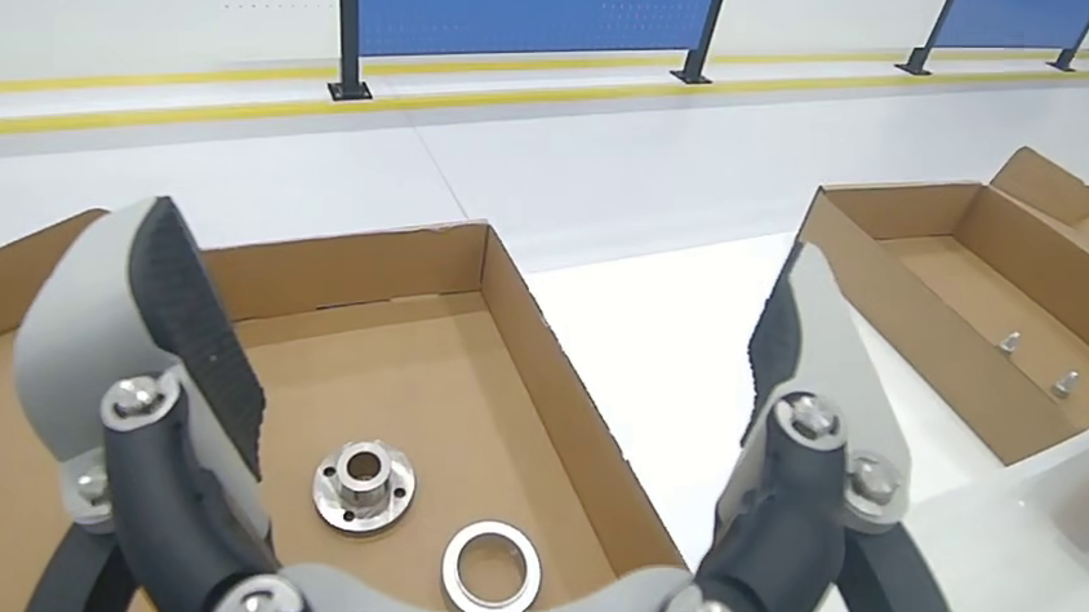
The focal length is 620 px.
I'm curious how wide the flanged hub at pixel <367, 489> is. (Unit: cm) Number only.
5.8
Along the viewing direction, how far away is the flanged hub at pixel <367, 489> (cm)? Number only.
33.2
